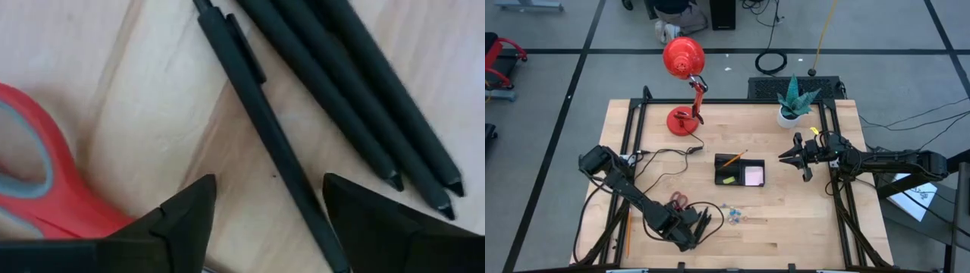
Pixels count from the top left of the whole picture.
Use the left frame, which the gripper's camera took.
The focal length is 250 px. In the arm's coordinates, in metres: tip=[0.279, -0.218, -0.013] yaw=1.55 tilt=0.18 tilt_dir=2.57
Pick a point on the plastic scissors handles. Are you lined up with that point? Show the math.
Plastic scissors handles: at (34, 182)
Going straight down, the gripper lands at: (267, 182)
Error right in the picture ≈ -0.092 m
Error up in the picture ≈ 0.006 m
Picture right, in the arm's axes = (cos(yaw), sin(yaw)) = (cos(1.55), sin(1.55)) = (0.021, 1.000)
Picture up, in the arm's axes = (-sin(yaw), cos(yaw)) = (-1.000, 0.021)
Move = error right · picture right + error up · picture up = -0.092 · (0.021, 1.000) + 0.006 · (-1.000, 0.021) = (-0.008, -0.092) m
Goal = tip + move = (0.279, -0.218) + (-0.008, -0.092) = (0.271, -0.310) m
Distance to move = √((-0.008)² + (-0.092)²) = 0.092 m
Lined up (within 0.02 m)? 0.092 ≥ 0.02, so no
